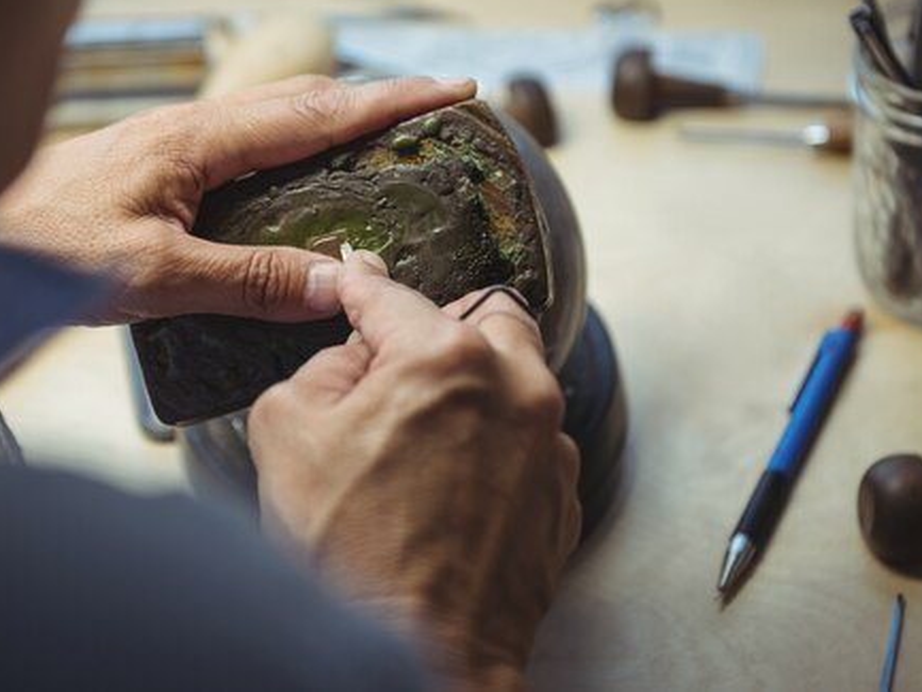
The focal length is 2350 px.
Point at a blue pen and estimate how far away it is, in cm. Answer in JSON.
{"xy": [791, 450], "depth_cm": 84.8}
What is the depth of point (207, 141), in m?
0.795
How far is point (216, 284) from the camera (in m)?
0.764
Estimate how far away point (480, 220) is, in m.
0.771
